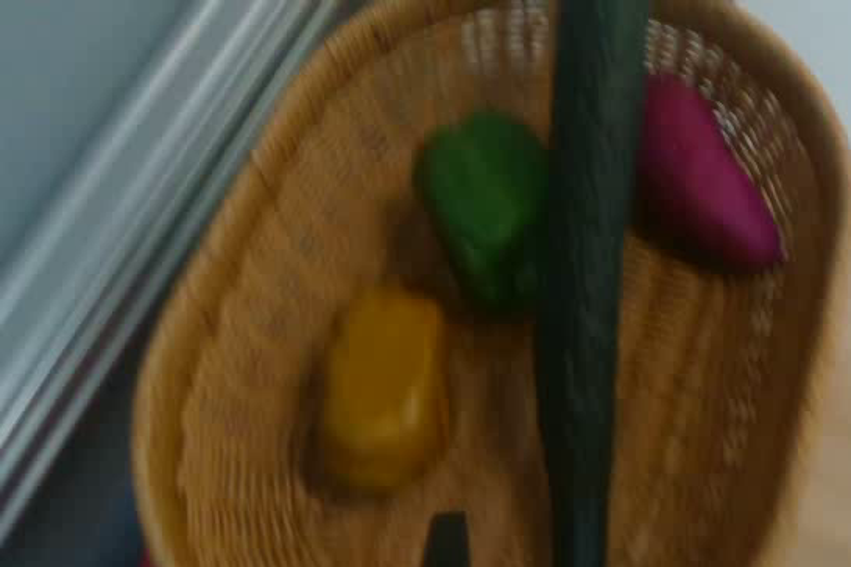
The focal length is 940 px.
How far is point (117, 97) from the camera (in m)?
0.56
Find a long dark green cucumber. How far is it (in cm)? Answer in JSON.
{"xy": [588, 295], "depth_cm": 37.1}
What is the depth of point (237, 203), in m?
0.41
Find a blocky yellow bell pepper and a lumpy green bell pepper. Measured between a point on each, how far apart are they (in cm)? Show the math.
Blocky yellow bell pepper: pixel (382, 388), depth ≈ 38.5 cm
Lumpy green bell pepper: pixel (485, 201), depth ≈ 41.0 cm
Difference in the image plane ≈ 9.1 cm
Depth difference = 41.0 - 38.5 = 2.5 cm
Straight-line distance = √(difference in the image plane² + depth difference²) = √(9.1² + 2.5²) = 9.4 cm
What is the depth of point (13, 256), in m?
0.49
